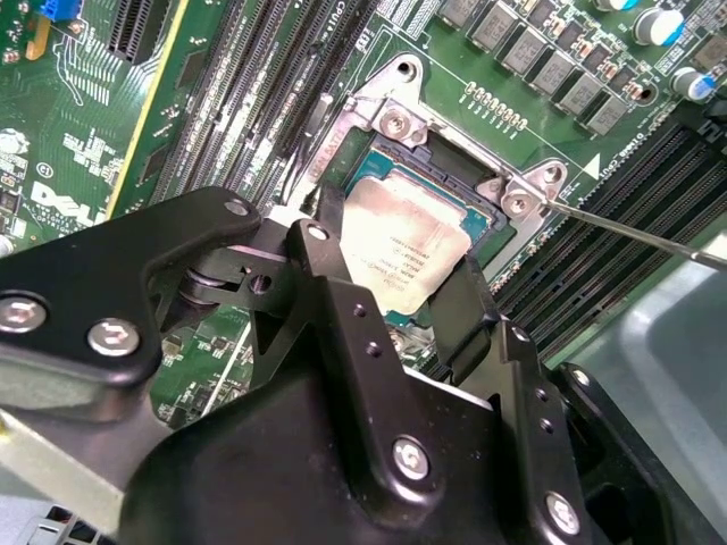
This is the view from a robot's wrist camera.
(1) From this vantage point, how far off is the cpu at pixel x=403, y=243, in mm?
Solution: Its depth is about 148 mm.
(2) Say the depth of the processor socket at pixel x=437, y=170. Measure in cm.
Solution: 14.1 cm.
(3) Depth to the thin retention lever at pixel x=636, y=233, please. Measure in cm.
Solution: It's 11.5 cm away.
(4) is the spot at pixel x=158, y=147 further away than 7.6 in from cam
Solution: No.
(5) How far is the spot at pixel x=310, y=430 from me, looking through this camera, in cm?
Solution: That's 6.8 cm.
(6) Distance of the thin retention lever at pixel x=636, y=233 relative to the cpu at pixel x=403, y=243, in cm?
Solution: 6.6 cm
